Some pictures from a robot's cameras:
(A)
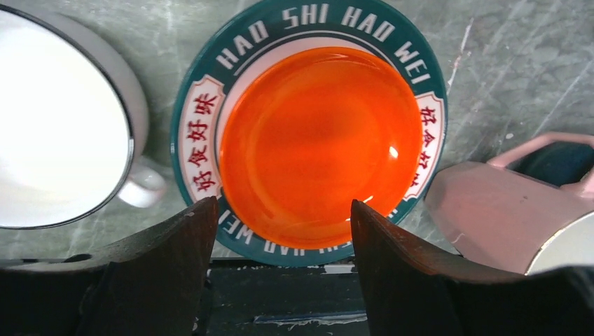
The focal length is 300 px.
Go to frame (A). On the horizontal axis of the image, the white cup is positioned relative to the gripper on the left.
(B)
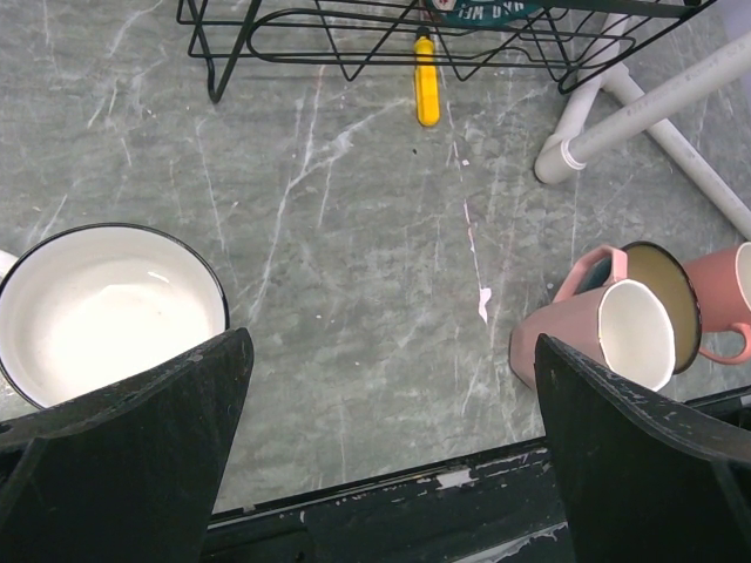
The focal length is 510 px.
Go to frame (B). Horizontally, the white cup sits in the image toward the left.
